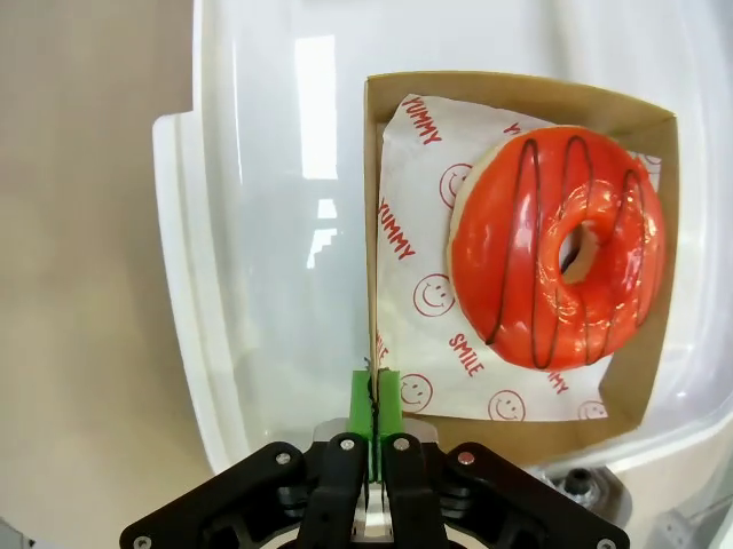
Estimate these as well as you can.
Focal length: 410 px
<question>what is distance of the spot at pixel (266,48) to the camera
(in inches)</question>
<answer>5.5 inches</answer>
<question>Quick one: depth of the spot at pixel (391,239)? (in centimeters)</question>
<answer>14.4 centimeters</answer>
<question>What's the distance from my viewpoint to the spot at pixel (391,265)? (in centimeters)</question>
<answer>14.9 centimeters</answer>
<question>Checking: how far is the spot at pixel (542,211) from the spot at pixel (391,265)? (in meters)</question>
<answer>0.057 meters</answer>
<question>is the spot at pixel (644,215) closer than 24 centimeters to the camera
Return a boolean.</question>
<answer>True</answer>
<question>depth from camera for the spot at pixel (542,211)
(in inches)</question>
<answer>4.6 inches</answer>
